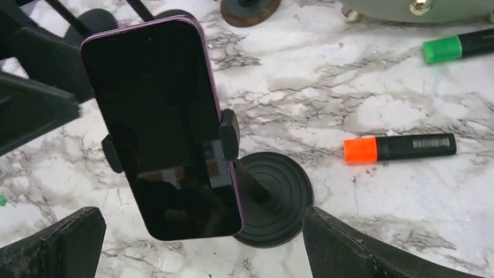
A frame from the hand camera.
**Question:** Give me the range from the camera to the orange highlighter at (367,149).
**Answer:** Roughly 37cm.

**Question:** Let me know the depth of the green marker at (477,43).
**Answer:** Roughly 36cm.

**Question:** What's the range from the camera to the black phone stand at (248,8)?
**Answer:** Roughly 50cm.

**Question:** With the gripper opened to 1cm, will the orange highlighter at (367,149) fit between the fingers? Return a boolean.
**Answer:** False

